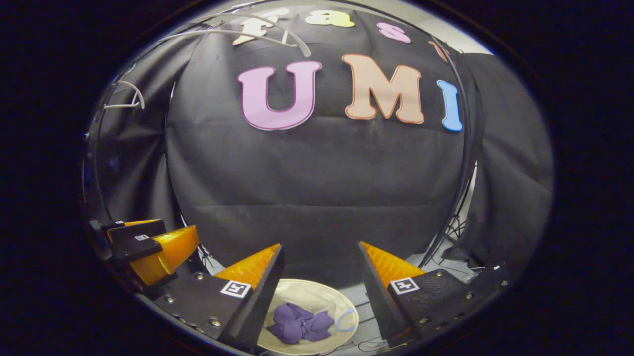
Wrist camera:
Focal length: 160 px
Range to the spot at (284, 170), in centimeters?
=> 51.0 centimeters
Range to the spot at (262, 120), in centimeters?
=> 46.5 centimeters
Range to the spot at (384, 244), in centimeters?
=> 64.0 centimeters
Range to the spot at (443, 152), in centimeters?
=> 52.5 centimeters
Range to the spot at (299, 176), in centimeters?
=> 51.8 centimeters
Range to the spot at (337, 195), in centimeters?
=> 54.3 centimeters
